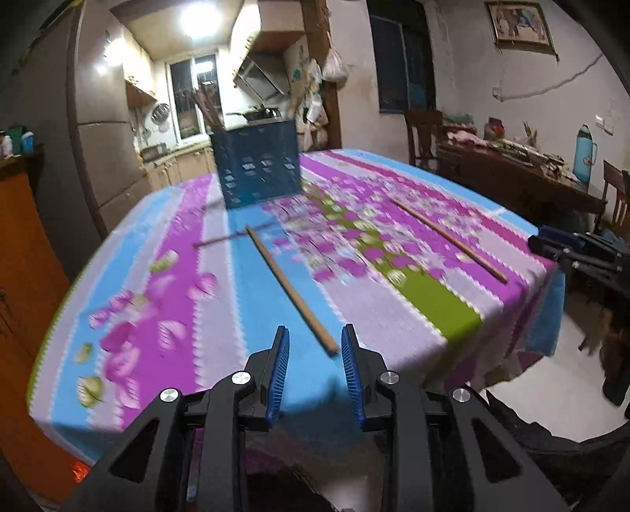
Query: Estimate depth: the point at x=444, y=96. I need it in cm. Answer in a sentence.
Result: Along the camera's viewing axis, the point at x=444, y=96 is 166.9 centimetres out.
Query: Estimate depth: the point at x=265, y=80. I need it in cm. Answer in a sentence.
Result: Along the camera's viewing axis, the point at x=265, y=80 is 193.5 centimetres out.
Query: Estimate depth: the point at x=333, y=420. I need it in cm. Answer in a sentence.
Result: Along the camera's viewing axis, the point at x=333, y=420 is 13.6 centimetres out.
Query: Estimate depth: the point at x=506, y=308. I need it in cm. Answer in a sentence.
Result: Along the camera's viewing axis, the point at x=506, y=308 is 17.2 centimetres out.
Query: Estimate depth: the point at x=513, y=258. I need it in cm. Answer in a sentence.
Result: Along the camera's viewing axis, the point at x=513, y=258 is 22.3 centimetres out.
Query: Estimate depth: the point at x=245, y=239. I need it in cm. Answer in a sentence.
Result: Along the camera's viewing axis, the point at x=245, y=239 is 30.4 centimetres out.
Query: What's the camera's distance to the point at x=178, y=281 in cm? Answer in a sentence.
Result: Seen from the camera, the point at x=178, y=281 lies at a depth of 24.3 centimetres.
